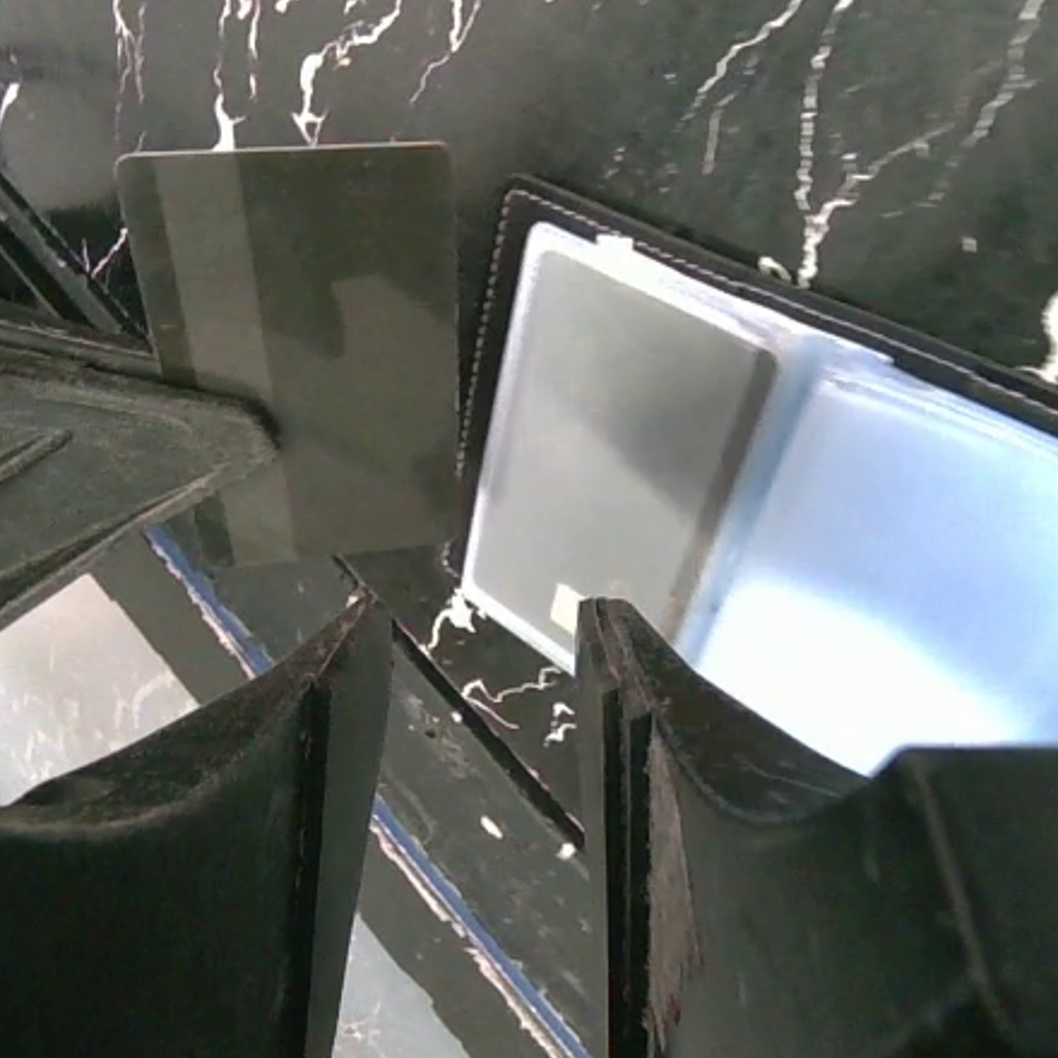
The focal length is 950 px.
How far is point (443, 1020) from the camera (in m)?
0.33
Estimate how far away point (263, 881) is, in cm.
7.5
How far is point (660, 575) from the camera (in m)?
0.20
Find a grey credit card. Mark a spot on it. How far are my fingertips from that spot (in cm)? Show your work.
Where the fingertips would meet: pixel (481, 613), depth ≈ 14.9 cm
Grey credit card: pixel (294, 268), depth ≈ 16.2 cm
Ahead = object depth - fingertip depth = 16.2 - 14.9 = 1.3 cm
Right of the fingertips ≈ -3.3 cm
Down from the fingertips ≈ -5.8 cm
Straight-line distance = √(ahead² + right² + down²) = √(1.3² + (-3.3)² + (-5.8)²) = 6.8 cm
